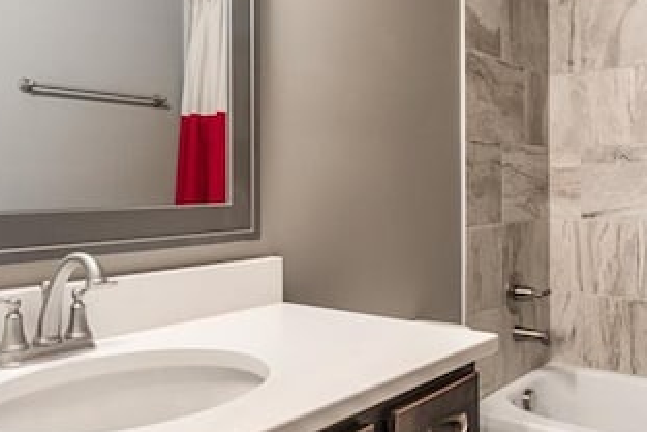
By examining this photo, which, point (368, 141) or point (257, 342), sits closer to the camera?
point (257, 342)

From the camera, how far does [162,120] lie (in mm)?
1242

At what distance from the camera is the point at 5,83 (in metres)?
1.04

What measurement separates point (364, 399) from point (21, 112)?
0.69 metres

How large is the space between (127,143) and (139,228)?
15 centimetres

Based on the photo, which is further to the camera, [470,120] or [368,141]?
[470,120]

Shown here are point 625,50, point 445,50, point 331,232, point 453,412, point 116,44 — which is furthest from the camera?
point 625,50

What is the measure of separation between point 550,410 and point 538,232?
2.08ft

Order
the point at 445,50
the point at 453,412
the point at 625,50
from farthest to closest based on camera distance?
the point at 625,50 > the point at 445,50 > the point at 453,412

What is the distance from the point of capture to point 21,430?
0.91 m

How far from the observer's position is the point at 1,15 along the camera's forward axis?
1024mm

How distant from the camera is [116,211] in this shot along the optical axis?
1164mm

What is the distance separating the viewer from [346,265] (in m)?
1.60

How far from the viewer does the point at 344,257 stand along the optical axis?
1.60 metres

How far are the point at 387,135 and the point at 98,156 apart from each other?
793 millimetres

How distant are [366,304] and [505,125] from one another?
2.97 feet

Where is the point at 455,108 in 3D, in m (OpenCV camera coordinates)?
(0.40, -0.32, 1.97)

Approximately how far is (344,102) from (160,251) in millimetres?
599

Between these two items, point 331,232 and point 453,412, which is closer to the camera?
point 453,412

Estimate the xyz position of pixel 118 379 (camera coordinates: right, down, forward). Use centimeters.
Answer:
(-30, 24, 102)

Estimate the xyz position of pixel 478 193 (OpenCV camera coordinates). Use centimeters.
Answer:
(49, -7, 206)

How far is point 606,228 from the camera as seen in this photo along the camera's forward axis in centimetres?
241

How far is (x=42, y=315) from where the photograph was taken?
99 cm
